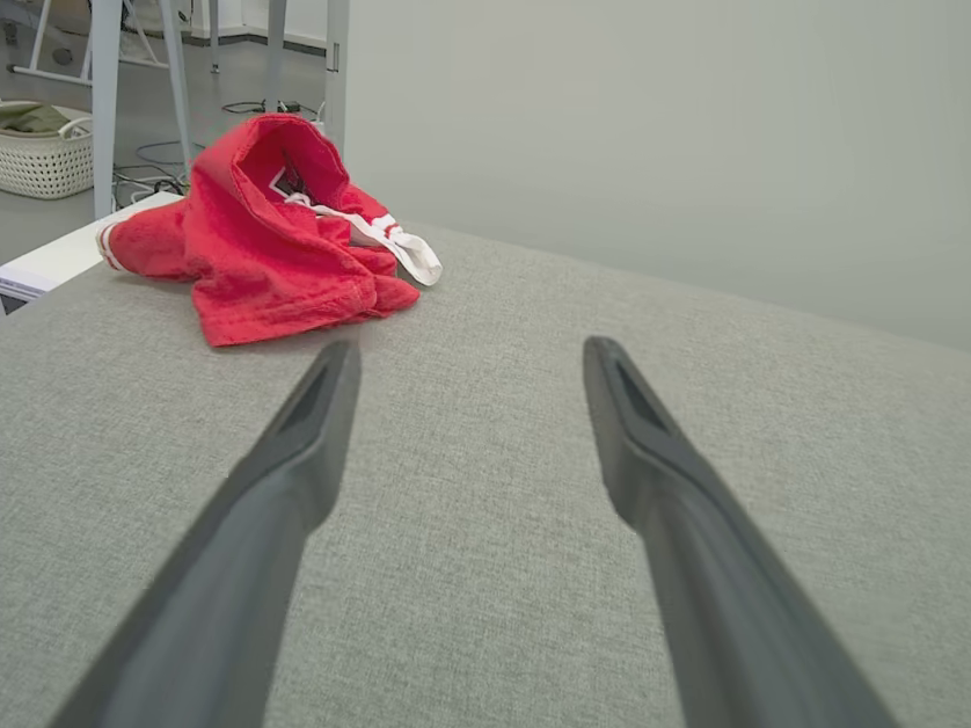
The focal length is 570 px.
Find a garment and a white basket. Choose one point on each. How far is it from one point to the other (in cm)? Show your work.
Garment: pixel (289, 247), depth ≈ 31.5 cm
White basket: pixel (36, 166), depth ≈ 114.7 cm
Difference across the image ≈ 80.1 cm
Depth difference = 114.7 - 31.5 = 83.2 cm
Straight-line distance = sqrt(difference across the image^2 + depth difference^2) = sqrt(80.1^2 + 83.2^2) = 115.5 cm
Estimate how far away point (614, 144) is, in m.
0.657
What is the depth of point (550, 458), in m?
0.278
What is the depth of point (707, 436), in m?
0.304
